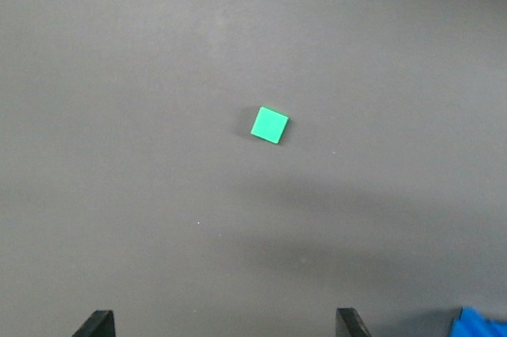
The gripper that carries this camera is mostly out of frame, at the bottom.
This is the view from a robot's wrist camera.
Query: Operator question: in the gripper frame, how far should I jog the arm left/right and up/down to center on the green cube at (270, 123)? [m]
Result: right 0.035 meters; up 0.120 meters
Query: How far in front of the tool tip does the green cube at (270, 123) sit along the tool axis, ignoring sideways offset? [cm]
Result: about 32.6 centimeters
